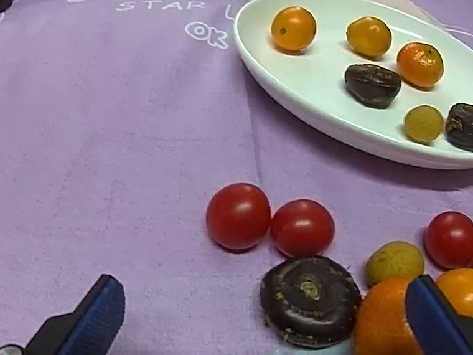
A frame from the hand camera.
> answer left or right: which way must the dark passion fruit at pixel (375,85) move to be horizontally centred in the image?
left
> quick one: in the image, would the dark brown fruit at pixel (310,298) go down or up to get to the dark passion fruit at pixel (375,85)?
up
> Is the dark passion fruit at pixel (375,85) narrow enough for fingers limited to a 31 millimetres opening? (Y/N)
N
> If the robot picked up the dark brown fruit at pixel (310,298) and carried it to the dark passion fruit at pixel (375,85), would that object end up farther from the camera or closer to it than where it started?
farther
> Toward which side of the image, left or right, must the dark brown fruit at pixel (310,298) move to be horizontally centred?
left
